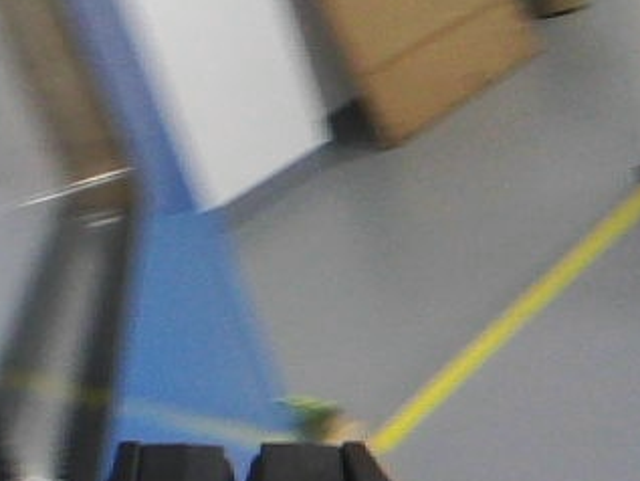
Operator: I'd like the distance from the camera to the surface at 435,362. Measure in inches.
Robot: 92.3 in
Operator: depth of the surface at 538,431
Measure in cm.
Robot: 200.5 cm
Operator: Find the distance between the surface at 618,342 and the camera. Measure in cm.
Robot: 222.5 cm
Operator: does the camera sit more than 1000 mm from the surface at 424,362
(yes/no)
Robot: yes
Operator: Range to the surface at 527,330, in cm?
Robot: 234.0 cm
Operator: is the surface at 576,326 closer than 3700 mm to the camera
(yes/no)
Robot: yes
